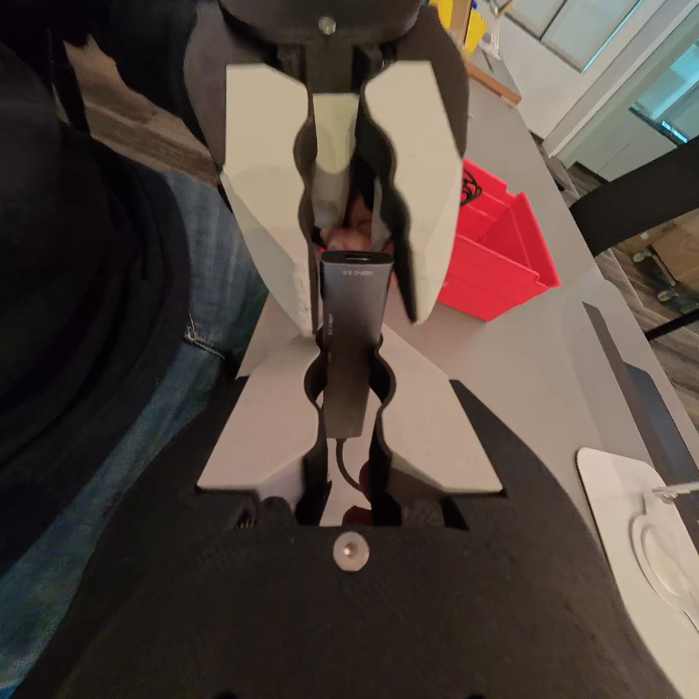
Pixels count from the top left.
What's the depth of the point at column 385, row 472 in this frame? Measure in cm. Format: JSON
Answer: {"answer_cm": 7.2}
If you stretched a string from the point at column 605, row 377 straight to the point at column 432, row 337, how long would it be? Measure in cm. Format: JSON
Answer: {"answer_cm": 34.7}
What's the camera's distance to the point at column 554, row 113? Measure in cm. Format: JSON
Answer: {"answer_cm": 406.7}
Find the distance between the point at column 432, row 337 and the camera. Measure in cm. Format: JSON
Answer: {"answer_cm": 36.9}
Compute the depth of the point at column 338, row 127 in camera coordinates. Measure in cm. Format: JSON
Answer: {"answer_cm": 12.1}
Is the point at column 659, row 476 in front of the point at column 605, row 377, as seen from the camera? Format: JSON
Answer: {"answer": true}
